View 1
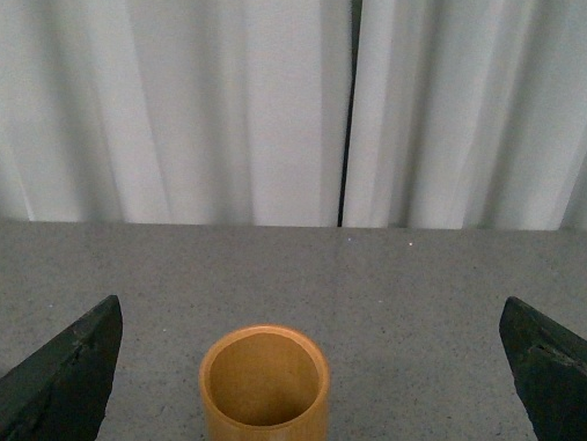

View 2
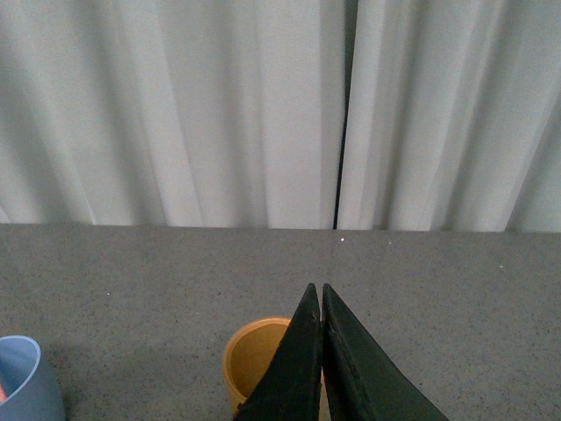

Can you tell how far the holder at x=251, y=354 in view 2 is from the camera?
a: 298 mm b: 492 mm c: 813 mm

a: 298 mm

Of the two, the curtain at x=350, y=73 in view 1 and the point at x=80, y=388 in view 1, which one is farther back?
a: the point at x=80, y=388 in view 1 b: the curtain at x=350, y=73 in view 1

b: the curtain at x=350, y=73 in view 1

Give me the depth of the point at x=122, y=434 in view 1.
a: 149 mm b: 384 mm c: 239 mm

b: 384 mm

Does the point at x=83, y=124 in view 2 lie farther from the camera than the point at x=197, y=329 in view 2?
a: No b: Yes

b: Yes

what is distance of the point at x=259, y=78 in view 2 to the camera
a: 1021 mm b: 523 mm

b: 523 mm

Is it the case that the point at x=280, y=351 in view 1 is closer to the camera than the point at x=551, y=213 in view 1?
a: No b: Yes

b: Yes

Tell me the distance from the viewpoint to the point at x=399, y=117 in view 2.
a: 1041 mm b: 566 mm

b: 566 mm

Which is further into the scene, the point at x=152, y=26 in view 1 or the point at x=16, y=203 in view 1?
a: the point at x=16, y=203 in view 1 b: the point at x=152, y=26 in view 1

a: the point at x=16, y=203 in view 1

